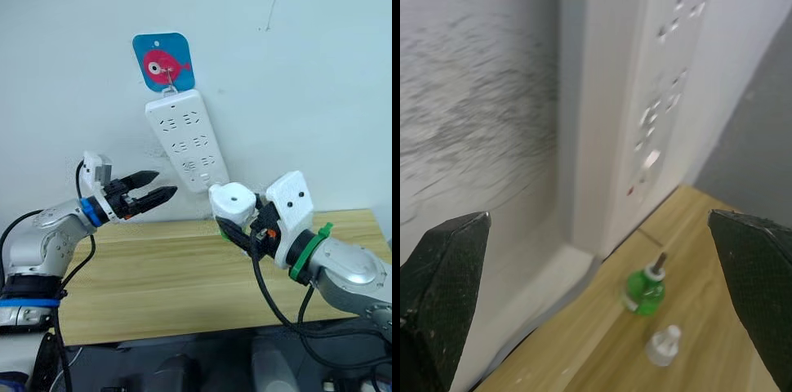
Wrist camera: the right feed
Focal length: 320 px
Operator: What's the camera depth reading for pixel 430,64? Tell me briefly.
Robot: Somewhere near 8.2 centimeters.
Operator: What is the depth value of pixel 783,336? Tell me briefly.
Robot: I'd estimate 7.0 centimeters.
Operator: At what distance from the camera does pixel 633,354 appear? Tell me briefly.
Robot: The depth is 31.7 centimeters.
Operator: In the actual world, pixel 429,156 is how far from pixel 783,336? Tell me briefly.
Robot: Close to 10.3 centimeters.
Operator: If you stretched a string from pixel 456,47 straight to pixel 633,354, how long would it be? Tell me briefly.
Robot: Approximately 31.1 centimeters.
Operator: Which of pixel 456,47 and pixel 511,194 is the camera farther from? Tell me briefly.
Robot: Pixel 511,194 is farther.
Operator: So how far is pixel 430,64 from pixel 511,194? Tell me briefly.
Robot: Around 6.8 centimeters, point to point.
